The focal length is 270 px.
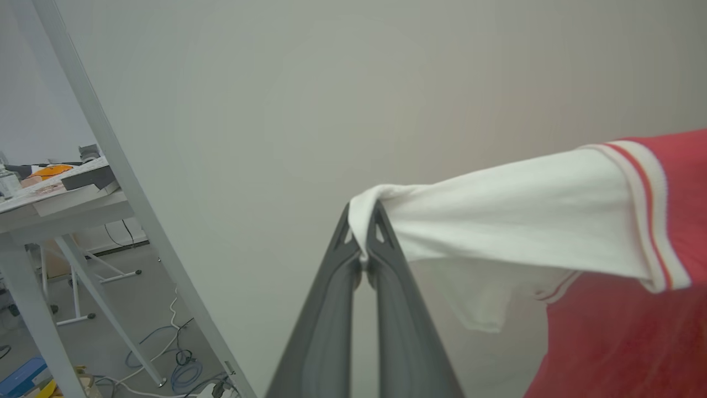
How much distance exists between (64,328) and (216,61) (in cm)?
189.1

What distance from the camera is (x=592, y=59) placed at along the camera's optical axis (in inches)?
10.88

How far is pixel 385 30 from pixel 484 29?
10.0 cm

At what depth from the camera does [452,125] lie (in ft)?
0.983

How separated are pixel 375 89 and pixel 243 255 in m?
0.277

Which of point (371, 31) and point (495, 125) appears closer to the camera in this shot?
point (371, 31)

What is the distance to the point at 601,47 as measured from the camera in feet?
0.893

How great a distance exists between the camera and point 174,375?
92.1 centimetres

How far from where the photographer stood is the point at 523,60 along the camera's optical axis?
0.277m

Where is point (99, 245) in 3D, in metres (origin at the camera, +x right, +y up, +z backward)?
(-1.904, -0.422, -1.957)

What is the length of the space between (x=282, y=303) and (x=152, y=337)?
3.717ft

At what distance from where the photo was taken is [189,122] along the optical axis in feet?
0.853

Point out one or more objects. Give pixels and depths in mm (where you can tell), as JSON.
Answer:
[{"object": "cluttered white table", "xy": [55, 194]}, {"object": "garment", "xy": [552, 221]}, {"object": "slanted metal post", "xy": [126, 163], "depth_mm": 259}]

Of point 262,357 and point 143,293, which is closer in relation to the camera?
point 262,357

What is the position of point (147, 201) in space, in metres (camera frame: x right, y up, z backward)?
(-0.217, -0.012, -0.282)

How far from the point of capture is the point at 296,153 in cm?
29.5

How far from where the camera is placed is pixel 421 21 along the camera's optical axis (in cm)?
25.9
